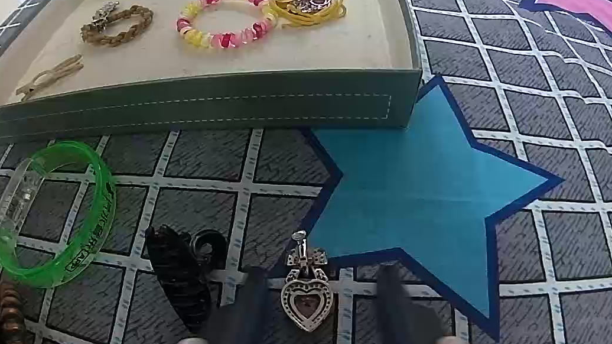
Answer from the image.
[request] Is it correct to say that the beige bow sits farther from the camera than the silver heart pendant?
[reply] yes
[request] To crop this photo so the silver heart pendant stays in but the beige bow is cut off, which side should I trim from, right or left?
[reply] left
[request] Suppose a lens blur is added that grows stronger with distance from the camera. Which of the silver heart pendant or the beige bow would be less blurred?
[reply] the silver heart pendant
[request] With zero at the image's left edge, would a horizontal ruler reading at the silver heart pendant exceed one at the blue star?
[reply] no
[request] If this photo were flipped top-to-bottom, would the beige bow be to the right or left of the blue star?
[reply] left
